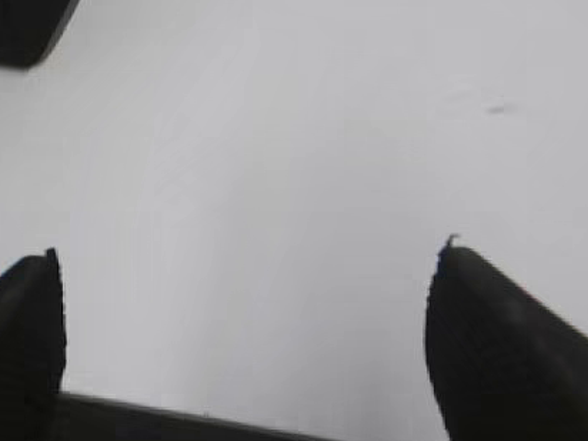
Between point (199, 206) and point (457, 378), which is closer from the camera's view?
point (457, 378)

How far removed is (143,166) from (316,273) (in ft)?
0.314

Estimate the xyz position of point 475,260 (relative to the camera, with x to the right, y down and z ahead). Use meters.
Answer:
(0.029, 0.006, 0.115)

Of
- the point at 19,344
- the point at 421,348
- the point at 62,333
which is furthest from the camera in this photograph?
the point at 421,348

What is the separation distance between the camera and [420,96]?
35.1 cm

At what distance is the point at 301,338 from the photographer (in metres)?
0.302

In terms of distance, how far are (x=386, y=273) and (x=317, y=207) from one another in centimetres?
4.3

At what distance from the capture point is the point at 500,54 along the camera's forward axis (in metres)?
0.363

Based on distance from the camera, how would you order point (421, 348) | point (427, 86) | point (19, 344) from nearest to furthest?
point (19, 344) < point (421, 348) < point (427, 86)

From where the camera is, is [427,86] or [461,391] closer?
[461,391]

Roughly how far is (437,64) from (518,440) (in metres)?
0.291

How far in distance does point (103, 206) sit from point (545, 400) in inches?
10.39

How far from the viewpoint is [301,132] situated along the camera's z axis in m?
0.340

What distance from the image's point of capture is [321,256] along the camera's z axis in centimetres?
31.7

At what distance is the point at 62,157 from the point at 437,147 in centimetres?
18.0

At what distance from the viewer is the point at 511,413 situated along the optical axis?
94mm

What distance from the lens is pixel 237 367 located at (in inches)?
11.66

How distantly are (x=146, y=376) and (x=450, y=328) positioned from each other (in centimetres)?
20.3

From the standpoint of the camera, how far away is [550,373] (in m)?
0.085

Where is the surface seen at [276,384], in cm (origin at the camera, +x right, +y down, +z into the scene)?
(-0.8, 6.7, 29.4)

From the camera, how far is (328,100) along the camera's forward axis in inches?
13.69

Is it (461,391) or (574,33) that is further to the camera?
(574,33)

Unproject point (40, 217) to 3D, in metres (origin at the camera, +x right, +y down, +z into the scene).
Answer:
(-0.116, -0.001, 0.316)
